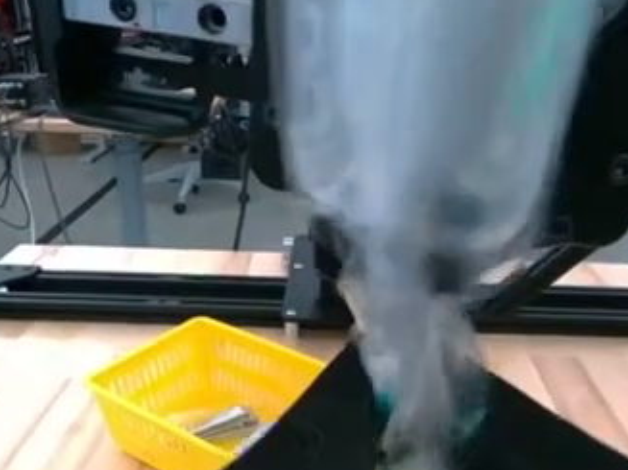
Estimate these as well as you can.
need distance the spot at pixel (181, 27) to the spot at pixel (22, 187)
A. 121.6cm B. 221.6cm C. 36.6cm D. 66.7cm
B
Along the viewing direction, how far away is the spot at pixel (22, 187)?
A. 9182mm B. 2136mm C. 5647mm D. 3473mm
B
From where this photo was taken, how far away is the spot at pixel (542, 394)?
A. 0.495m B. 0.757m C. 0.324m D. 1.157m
A
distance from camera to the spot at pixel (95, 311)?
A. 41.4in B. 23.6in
B
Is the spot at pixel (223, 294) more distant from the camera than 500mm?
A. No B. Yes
B
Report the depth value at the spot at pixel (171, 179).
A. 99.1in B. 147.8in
B
